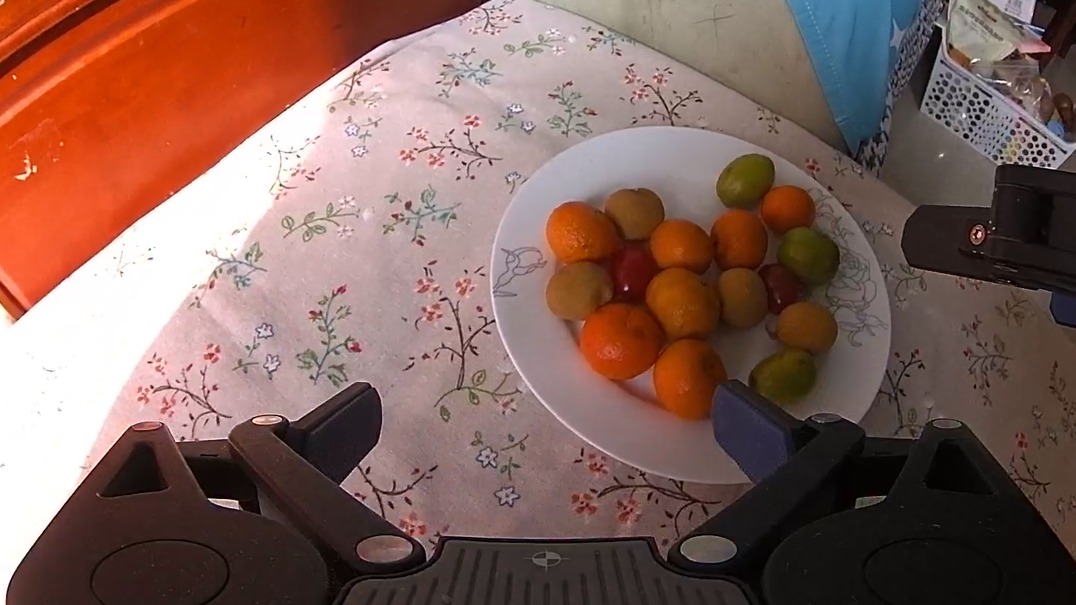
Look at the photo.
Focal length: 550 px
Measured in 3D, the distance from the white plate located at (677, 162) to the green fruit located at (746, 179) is 4.5 centimeters.
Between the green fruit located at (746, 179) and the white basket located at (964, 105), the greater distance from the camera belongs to the white basket.
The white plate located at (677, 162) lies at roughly 30.7 centimeters from the camera.
